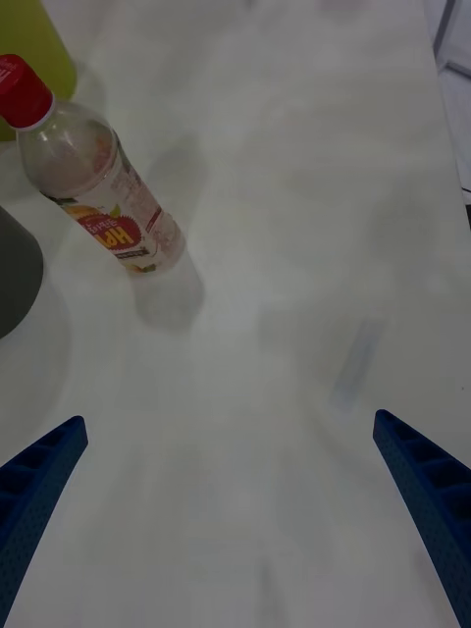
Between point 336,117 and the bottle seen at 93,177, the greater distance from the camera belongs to point 336,117.
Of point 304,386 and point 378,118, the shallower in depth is point 304,386.
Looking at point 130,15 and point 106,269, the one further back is point 130,15.
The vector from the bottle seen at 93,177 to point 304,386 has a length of 0.230 meters.
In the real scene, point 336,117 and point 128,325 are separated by 0.307 meters, point to point.
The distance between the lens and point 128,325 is 0.382 meters.
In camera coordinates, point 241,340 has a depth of 0.354 meters.
